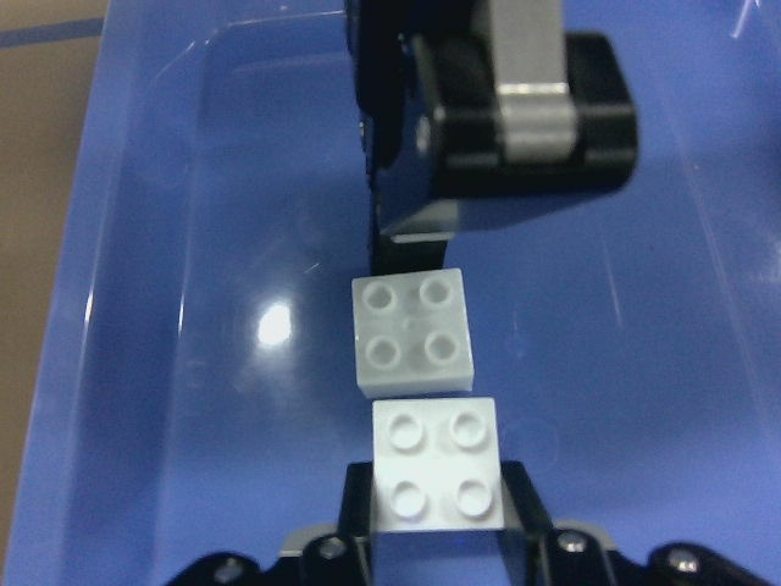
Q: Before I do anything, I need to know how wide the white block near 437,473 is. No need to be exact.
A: 3 centimetres.
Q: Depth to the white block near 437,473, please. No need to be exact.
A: 14 centimetres.
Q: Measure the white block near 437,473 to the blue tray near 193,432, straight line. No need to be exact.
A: 8 centimetres.
